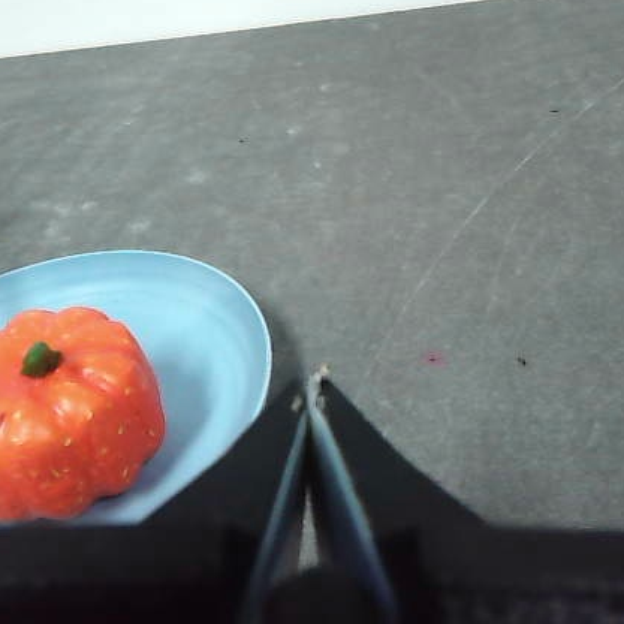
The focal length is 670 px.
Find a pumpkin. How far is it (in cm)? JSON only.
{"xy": [48, 415], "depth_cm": 22.3}
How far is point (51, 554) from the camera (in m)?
0.05
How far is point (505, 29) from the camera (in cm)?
62.1
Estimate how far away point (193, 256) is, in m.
0.39
